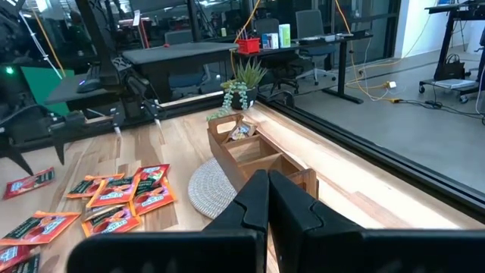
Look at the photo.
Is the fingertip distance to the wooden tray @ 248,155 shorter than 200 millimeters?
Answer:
No
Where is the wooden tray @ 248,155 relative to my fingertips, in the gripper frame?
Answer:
Left: 11 millimeters, down: 119 millimeters, forward: 285 millimeters
